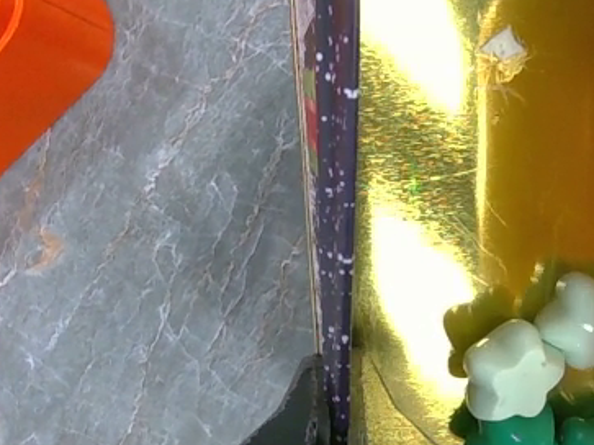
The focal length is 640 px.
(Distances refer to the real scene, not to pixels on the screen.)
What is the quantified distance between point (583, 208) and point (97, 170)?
0.178m

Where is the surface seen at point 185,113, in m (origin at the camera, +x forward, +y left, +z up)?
(0.248, 0.041, 0.040)

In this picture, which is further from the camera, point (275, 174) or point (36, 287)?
point (36, 287)

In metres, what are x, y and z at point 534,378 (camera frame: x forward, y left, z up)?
(0.177, -0.069, -0.045)

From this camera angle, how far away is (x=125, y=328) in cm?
25.7

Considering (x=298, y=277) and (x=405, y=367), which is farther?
(x=298, y=277)

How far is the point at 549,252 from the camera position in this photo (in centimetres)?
17.9

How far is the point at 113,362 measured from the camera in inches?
10.17

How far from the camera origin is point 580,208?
17.8 centimetres

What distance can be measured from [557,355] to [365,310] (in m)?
0.058

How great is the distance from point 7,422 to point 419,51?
225 mm

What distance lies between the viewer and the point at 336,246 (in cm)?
10.3

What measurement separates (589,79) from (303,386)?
119 mm

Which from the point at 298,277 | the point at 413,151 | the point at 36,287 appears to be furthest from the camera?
the point at 36,287

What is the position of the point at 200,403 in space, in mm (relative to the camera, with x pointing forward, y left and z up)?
(249, 38, -71)

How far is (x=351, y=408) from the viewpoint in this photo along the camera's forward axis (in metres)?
0.103

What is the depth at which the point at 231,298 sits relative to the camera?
24.5cm

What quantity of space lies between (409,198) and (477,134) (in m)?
0.025

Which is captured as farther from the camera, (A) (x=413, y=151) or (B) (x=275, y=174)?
(B) (x=275, y=174)

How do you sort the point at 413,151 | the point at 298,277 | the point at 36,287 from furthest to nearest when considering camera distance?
1. the point at 36,287
2. the point at 298,277
3. the point at 413,151

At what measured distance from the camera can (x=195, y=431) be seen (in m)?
0.250

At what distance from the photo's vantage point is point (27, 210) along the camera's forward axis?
266 mm

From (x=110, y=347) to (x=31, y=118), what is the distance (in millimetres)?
91
